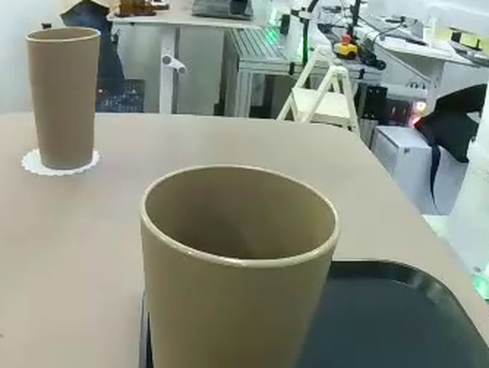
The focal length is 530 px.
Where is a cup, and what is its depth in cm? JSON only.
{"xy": [236, 239], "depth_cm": 27.5}
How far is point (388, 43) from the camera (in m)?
2.06
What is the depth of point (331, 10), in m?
2.43
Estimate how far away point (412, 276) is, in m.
0.47
